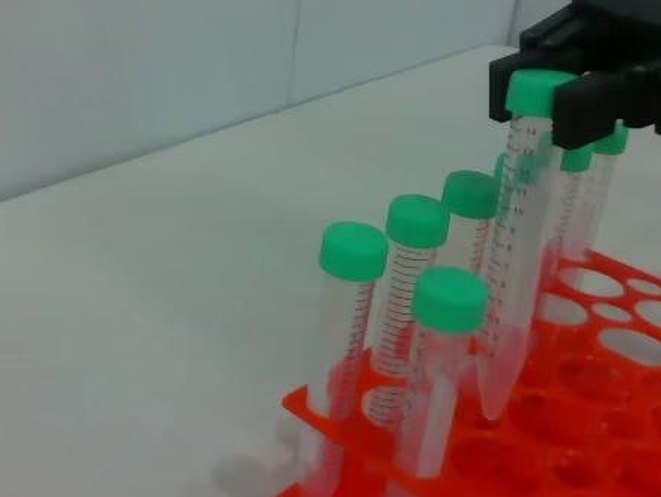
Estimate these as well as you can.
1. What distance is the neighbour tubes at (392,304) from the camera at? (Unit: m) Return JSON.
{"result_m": 0.322}
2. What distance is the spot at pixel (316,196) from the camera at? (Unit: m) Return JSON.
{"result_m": 0.590}
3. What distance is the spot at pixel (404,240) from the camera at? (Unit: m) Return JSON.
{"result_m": 0.306}
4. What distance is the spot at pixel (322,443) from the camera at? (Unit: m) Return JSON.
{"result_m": 0.307}
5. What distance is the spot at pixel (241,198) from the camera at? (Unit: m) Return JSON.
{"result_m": 0.573}
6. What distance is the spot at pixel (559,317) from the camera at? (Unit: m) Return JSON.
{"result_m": 0.415}
